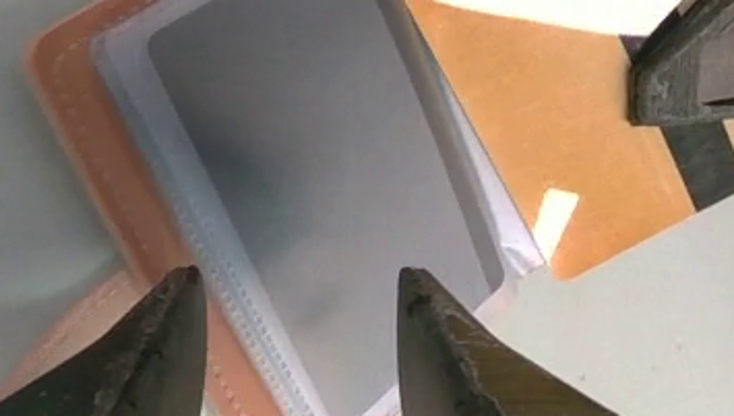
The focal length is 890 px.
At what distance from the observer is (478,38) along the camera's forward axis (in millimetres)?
180

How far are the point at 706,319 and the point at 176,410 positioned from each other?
0.686 feet

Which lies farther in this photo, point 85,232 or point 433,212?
point 433,212

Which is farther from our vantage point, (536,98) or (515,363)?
(536,98)

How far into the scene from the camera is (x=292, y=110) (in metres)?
0.171

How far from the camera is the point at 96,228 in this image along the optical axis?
149 millimetres

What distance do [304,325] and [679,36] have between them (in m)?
0.095

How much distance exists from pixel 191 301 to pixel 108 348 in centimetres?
2.4

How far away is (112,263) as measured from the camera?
0.152 meters

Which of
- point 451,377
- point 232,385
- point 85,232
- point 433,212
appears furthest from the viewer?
point 433,212

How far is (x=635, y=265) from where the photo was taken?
0.252 m

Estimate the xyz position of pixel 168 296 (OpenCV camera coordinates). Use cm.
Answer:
(-2.9, 1.3, 12.6)

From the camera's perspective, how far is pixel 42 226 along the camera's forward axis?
142 mm

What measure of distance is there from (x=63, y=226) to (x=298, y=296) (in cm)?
5.0

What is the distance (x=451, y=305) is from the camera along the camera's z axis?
127 mm

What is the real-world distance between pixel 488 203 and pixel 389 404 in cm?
5.0

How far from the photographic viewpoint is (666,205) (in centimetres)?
20.2

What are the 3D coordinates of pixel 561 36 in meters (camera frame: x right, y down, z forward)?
(0.039, -0.035, 0.183)

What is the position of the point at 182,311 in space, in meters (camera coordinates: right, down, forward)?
(-0.026, 0.015, 0.124)

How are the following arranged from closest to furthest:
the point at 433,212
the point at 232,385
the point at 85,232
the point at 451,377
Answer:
the point at 451,377, the point at 85,232, the point at 232,385, the point at 433,212

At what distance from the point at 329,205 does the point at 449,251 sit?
0.034 m

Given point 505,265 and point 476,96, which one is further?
point 505,265

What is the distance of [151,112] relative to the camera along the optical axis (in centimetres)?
15.2
